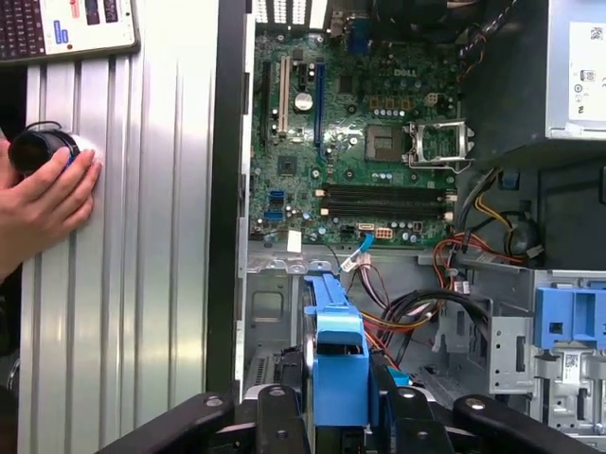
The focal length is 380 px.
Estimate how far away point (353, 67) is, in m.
0.447
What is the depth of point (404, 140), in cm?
44.8
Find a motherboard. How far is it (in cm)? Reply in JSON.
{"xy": [339, 175], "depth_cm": 44.5}
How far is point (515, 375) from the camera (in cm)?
29.8
